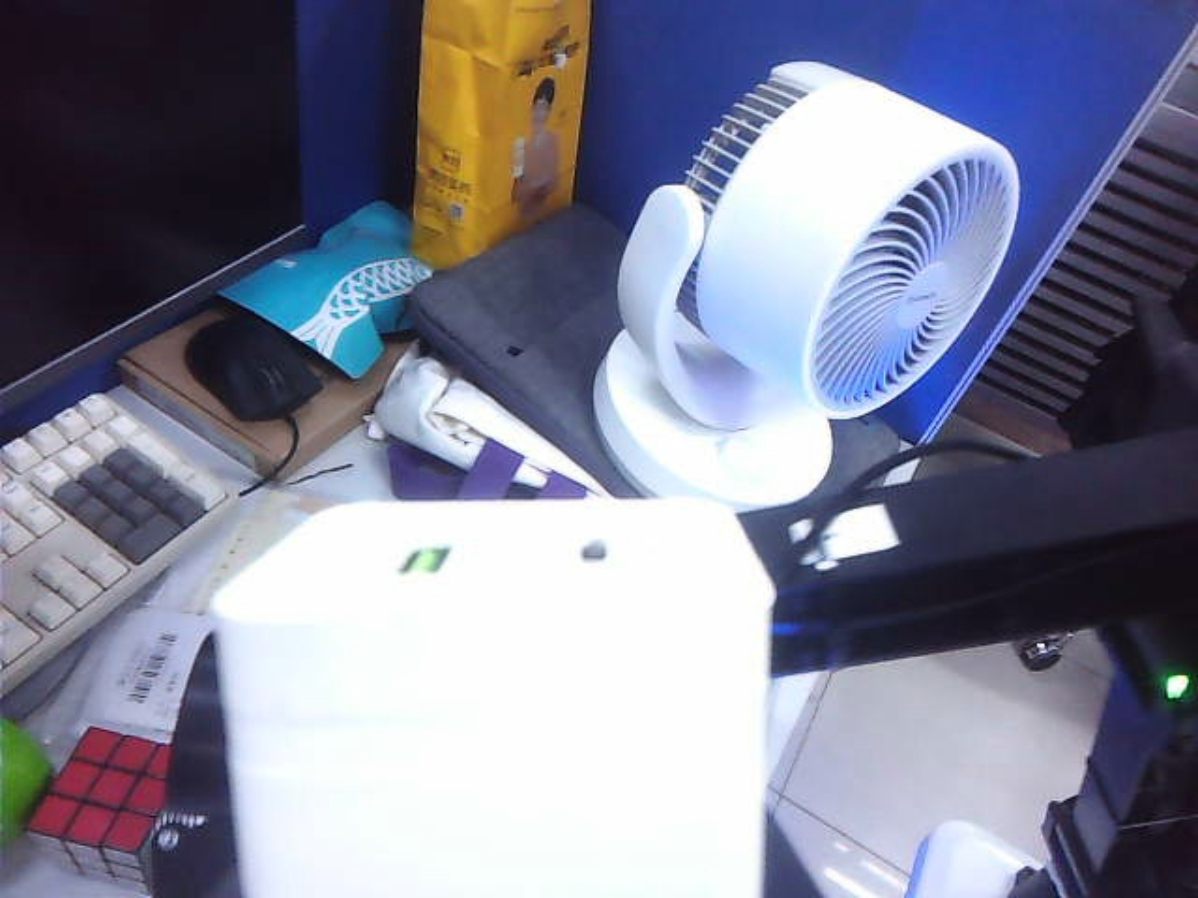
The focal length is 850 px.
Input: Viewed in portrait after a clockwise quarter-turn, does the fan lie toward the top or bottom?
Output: bottom
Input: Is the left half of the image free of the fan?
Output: yes
